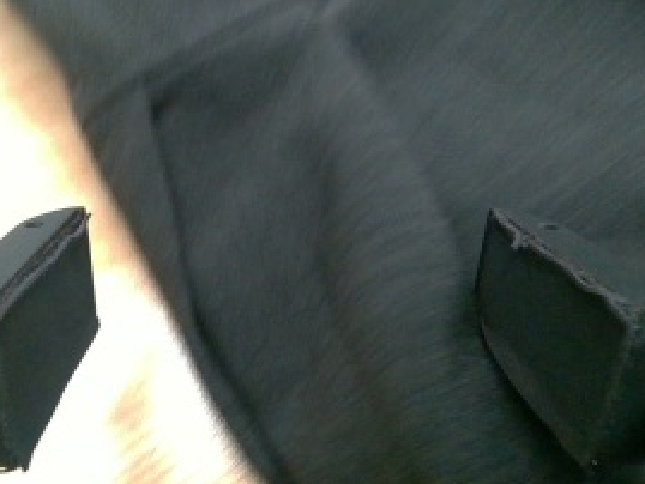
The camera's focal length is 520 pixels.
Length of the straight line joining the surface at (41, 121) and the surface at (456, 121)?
13.0 cm
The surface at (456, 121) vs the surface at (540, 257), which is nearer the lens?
the surface at (540, 257)
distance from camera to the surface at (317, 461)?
10.3 cm
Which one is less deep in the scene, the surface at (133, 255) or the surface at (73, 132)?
the surface at (133, 255)
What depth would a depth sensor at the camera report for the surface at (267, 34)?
16.7 cm
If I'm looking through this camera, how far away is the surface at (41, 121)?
15.3 cm
